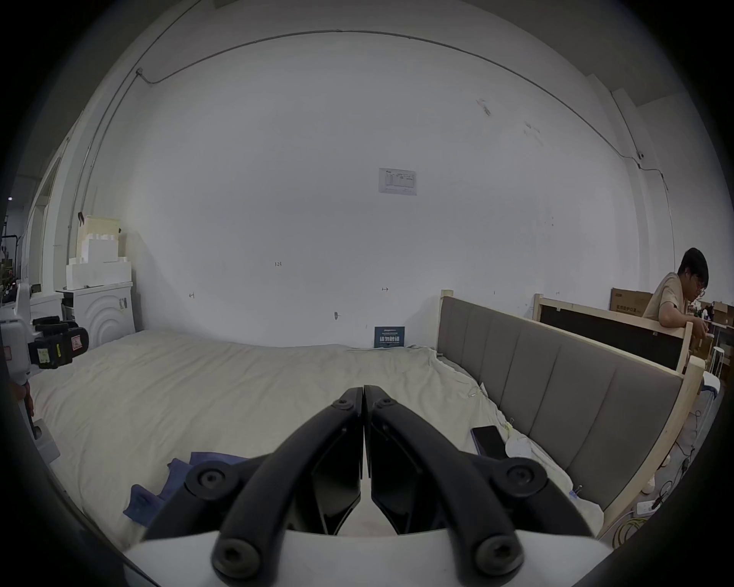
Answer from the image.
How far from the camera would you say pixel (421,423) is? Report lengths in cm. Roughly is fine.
7

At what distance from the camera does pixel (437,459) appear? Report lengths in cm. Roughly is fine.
5

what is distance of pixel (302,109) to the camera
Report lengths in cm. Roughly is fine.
105

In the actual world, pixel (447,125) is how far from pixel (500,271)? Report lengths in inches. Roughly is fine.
43

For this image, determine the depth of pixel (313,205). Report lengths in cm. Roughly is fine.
115

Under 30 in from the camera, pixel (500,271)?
no

